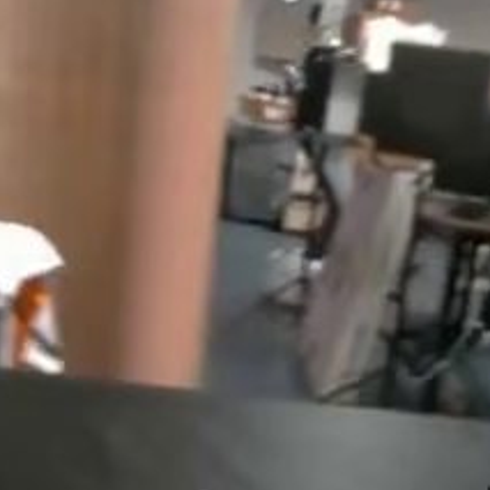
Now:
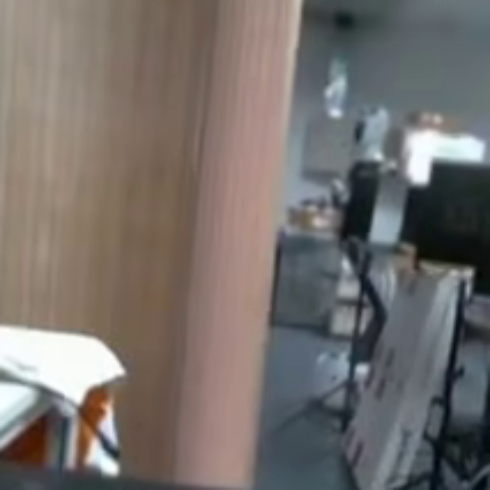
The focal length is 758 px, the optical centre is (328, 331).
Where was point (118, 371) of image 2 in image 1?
[56, 262]
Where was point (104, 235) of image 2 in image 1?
[36, 116]
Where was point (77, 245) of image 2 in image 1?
[6, 126]
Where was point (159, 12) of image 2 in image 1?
out of view
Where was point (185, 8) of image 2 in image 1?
out of view
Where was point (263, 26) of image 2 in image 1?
out of view
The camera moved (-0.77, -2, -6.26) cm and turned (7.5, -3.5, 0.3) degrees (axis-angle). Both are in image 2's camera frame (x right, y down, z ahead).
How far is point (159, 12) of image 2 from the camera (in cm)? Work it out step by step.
Same point in image 1: out of view, so can't triangulate
Depth: about 182.0 cm
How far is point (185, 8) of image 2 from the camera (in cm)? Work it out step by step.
Same point in image 1: out of view, so can't triangulate
Depth: about 185.5 cm
